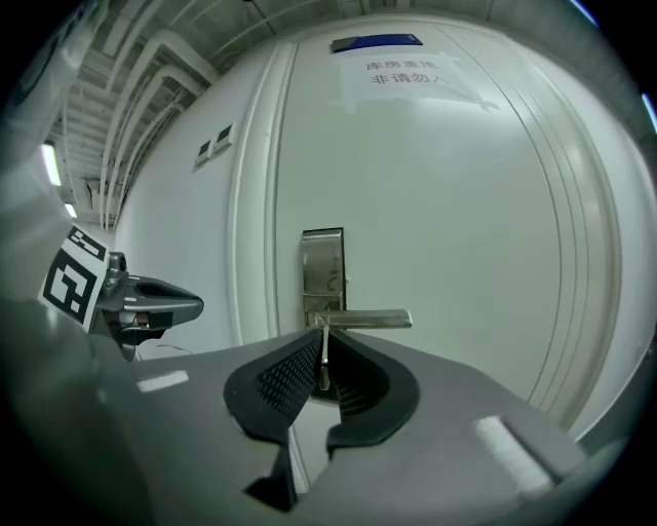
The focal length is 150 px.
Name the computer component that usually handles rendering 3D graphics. The graphics card (GPU)
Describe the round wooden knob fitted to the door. The door has a metal lever handle, not a round wooden knob.
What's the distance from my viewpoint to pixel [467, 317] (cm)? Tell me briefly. 17.6 cm, roughly.
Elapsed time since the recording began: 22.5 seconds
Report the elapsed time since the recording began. 22.5 seconds
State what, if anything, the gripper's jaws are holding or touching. A thin metal piece at the door's lever handle appears between the jaws, but it's unclear whether they are touching it.
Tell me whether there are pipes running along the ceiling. Yes, there are.
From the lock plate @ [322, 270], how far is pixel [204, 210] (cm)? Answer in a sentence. It comes to 39.5 cm.
